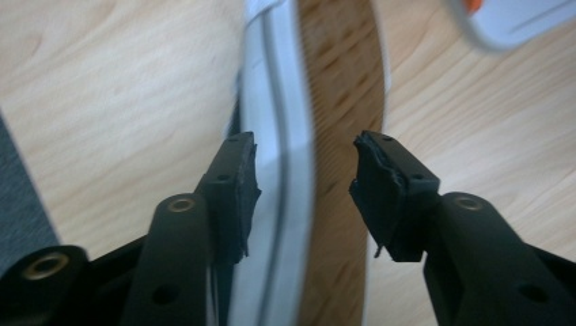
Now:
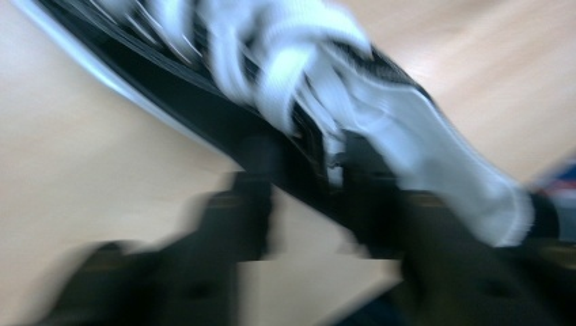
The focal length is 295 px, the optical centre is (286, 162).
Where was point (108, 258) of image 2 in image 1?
on the gripper
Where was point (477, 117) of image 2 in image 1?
out of view
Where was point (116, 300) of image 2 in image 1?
on the gripper
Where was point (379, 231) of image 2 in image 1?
on the gripper
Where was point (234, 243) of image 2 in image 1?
on the gripper
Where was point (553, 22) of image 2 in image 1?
out of view
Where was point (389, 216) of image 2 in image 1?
on the gripper
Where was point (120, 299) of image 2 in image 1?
on the gripper
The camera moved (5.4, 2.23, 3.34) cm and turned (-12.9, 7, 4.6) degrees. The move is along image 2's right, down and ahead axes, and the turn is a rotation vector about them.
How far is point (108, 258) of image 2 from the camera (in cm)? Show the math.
Same point in image 1: it moves with the camera, so can't triangulate
Estimated depth ≈ 6.2 cm
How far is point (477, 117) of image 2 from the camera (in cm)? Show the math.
Same point in image 1: out of view, so can't triangulate
Estimated depth ≈ 18.9 cm
